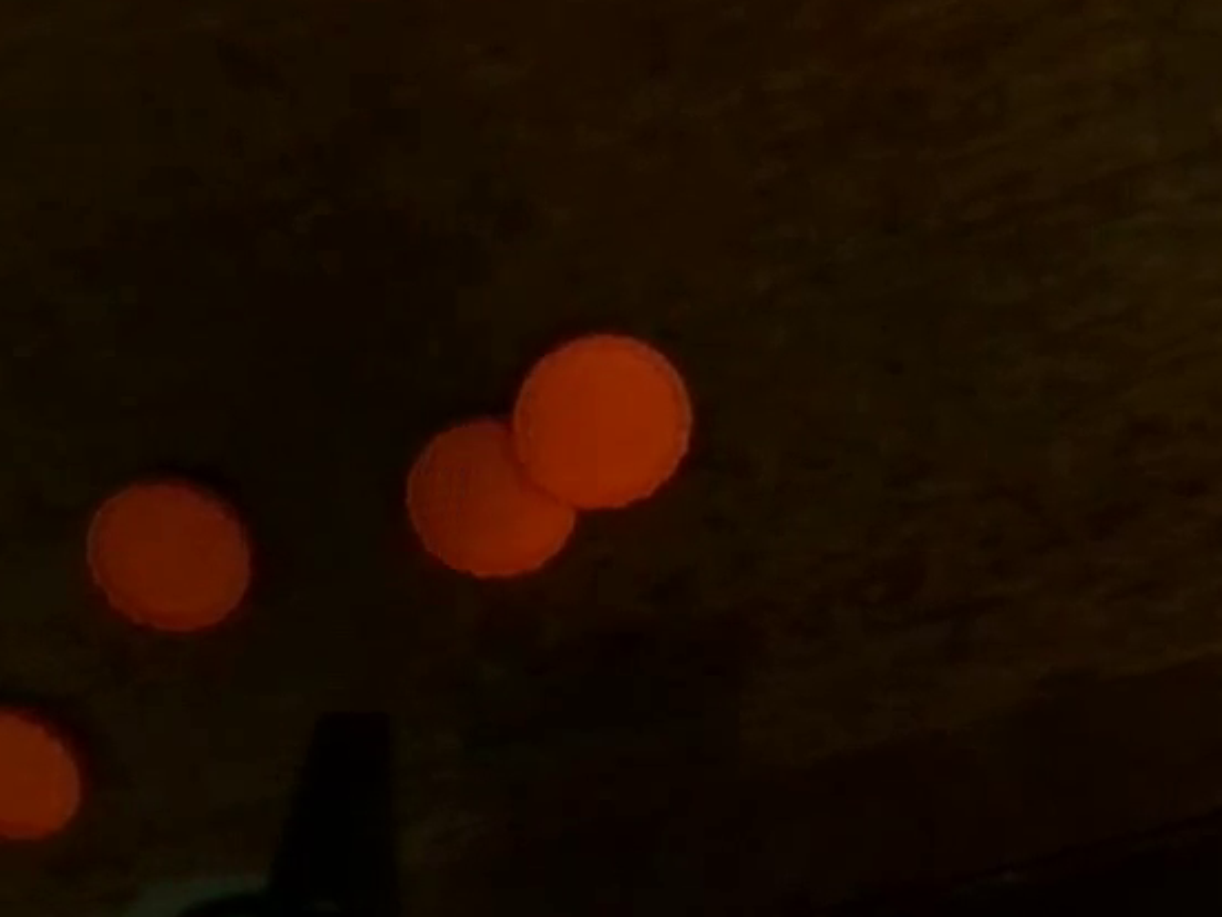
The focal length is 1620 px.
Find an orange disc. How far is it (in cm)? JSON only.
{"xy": [492, 526], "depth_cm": 30.6}
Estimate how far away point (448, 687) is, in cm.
32.7
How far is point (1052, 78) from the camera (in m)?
0.257
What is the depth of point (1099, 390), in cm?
28.4
